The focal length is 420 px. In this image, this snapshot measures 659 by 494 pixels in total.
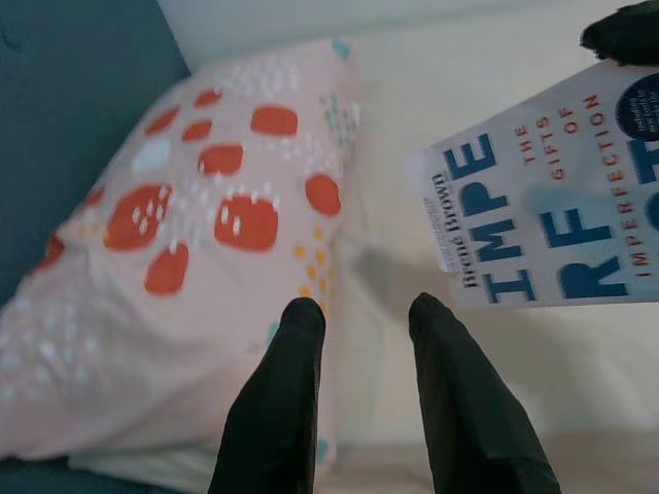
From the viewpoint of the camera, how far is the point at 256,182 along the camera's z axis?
451mm

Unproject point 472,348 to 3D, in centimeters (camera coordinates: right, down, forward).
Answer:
(2.6, 1.9, 8.0)

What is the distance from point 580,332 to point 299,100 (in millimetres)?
421

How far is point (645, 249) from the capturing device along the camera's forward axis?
0.867ft

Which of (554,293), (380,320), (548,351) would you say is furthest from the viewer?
(380,320)

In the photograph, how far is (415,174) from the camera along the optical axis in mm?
397

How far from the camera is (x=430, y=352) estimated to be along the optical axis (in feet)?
0.28

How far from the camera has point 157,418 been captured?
362 millimetres

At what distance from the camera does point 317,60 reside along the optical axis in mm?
631

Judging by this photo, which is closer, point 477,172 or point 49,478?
point 477,172

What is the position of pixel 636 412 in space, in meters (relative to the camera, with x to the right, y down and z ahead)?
(0.259, 0.142, 0.362)

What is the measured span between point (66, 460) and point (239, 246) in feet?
1.11

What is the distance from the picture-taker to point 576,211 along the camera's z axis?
291 mm

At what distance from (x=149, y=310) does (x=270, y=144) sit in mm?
229

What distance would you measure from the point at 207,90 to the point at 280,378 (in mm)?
590

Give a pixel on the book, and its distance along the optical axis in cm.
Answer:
[546,227], 31.1 cm

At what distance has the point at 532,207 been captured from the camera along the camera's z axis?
1.034 feet

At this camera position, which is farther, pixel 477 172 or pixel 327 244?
pixel 327 244
